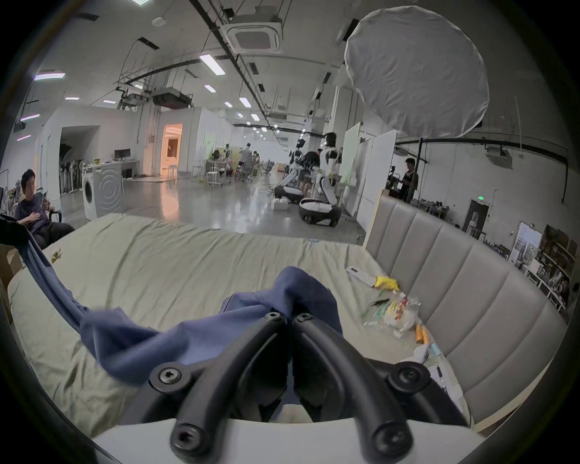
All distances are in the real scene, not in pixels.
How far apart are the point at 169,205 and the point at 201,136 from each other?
4.333m

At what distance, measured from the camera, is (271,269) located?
68.6 cm

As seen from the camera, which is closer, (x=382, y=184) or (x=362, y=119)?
(x=382, y=184)

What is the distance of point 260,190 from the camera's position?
4919 millimetres

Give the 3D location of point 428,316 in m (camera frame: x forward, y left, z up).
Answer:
(0.434, -0.493, -0.300)

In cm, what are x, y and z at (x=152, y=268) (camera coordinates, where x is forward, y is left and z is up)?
(51.6, 53.3, -13.9)

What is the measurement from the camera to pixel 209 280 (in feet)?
1.806

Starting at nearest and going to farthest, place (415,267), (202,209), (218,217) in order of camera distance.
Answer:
(415,267), (218,217), (202,209)

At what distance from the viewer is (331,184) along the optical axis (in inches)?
107.65

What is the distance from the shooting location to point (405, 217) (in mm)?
666

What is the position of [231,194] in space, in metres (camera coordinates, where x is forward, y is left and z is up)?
(4.132, 1.485, 0.958)

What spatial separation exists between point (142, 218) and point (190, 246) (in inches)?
22.90

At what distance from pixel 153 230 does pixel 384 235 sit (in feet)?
4.205

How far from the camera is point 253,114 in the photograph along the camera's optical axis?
19.993 ft

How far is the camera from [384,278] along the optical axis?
64.9 cm

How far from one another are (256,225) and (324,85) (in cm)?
613.1

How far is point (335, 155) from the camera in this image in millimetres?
2401

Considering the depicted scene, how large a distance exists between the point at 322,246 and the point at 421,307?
0.601 m

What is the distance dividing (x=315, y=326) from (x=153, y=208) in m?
3.577

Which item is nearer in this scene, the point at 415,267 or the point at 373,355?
the point at 373,355

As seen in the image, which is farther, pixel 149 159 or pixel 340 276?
pixel 149 159

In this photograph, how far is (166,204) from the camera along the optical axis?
284.8 cm

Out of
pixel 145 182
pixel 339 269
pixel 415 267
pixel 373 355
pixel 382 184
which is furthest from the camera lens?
pixel 145 182
